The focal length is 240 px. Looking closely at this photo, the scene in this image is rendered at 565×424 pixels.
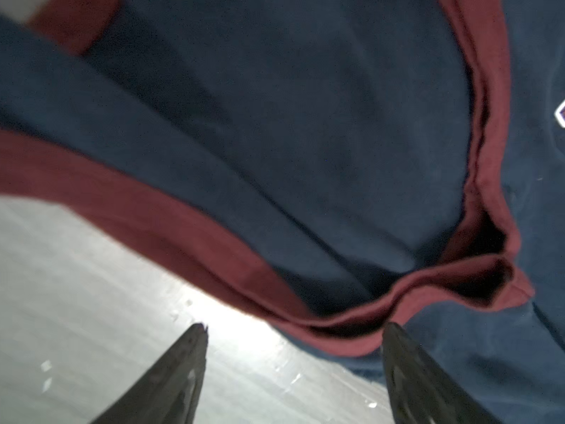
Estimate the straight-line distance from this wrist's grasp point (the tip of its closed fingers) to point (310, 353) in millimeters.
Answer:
60

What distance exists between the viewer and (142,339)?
0.130 metres

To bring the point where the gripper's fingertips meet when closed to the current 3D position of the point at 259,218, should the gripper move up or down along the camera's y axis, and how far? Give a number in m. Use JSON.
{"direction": "up", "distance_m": 0.045}

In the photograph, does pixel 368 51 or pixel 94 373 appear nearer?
pixel 368 51

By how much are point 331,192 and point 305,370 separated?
0.371ft

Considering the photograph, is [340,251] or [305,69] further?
[340,251]

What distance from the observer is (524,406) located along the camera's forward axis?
0.675ft

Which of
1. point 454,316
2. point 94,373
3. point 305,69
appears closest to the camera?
point 305,69

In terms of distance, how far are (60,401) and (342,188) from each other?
182 millimetres

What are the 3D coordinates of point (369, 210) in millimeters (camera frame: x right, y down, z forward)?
(51, -1, 135)

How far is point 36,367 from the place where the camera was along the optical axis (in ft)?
0.405

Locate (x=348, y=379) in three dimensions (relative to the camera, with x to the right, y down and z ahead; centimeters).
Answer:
(4.7, 11.1, 17.0)

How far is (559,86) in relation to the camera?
13.0 cm

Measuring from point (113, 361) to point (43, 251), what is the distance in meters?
0.063

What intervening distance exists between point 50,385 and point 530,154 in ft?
0.974

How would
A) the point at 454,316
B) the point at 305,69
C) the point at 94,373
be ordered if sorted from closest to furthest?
the point at 305,69, the point at 94,373, the point at 454,316

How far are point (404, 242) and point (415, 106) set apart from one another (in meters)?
0.074

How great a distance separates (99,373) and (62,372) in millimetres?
16

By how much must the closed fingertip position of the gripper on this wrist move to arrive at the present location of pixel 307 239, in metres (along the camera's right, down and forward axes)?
(0.011, -0.035, 0.030)

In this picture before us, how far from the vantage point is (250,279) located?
0.389 ft

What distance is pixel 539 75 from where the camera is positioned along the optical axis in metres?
0.121

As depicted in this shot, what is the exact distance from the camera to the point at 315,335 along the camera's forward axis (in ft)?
0.423

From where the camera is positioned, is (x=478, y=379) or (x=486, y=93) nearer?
(x=486, y=93)

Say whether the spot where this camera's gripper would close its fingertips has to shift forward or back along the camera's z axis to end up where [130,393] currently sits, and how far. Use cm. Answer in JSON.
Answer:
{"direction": "back", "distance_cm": 3.2}

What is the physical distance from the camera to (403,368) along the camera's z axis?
0.078 meters

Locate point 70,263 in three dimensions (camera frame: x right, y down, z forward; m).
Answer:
(-0.097, 0.022, 0.113)

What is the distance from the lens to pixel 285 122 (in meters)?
0.113
